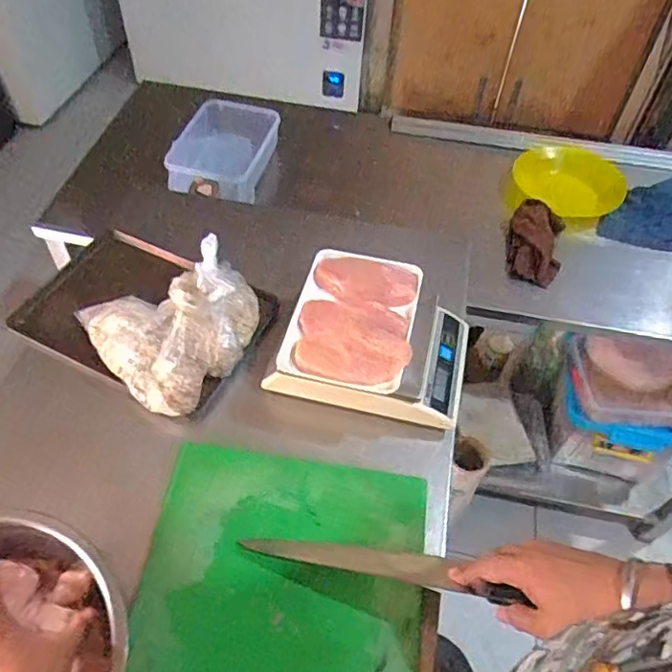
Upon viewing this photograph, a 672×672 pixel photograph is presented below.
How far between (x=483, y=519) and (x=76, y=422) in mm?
1112

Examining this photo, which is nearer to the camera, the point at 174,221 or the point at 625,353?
the point at 174,221

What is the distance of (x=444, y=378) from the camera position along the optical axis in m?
0.755

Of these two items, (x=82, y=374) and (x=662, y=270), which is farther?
(x=662, y=270)

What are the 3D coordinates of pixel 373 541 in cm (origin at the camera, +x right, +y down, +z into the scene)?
(4.1, 22.5, 63.4)

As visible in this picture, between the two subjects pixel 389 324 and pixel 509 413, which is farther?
pixel 509 413

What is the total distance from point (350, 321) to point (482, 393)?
960mm

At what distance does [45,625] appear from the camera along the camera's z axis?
21.04 inches

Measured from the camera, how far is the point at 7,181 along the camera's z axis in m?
2.182

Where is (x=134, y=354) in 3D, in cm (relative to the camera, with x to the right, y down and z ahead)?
(-25.3, 2.4, 72.4)

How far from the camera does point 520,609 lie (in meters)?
0.519

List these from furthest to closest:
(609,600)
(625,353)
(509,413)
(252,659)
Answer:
(509,413) → (625,353) → (252,659) → (609,600)

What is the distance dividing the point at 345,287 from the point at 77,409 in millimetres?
384

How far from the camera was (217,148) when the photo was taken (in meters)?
1.225

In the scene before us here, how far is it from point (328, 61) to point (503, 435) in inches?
75.91

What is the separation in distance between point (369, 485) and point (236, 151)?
82.4cm

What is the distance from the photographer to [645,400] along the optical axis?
1272 millimetres

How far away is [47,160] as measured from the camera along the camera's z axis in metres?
2.198

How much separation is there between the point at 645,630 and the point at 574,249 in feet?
2.853

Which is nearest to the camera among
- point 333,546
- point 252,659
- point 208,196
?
point 252,659

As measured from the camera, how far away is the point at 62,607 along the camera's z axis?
54.6cm

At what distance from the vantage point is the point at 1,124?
2171 millimetres

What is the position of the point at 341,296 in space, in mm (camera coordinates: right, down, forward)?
(7, -52, 766)
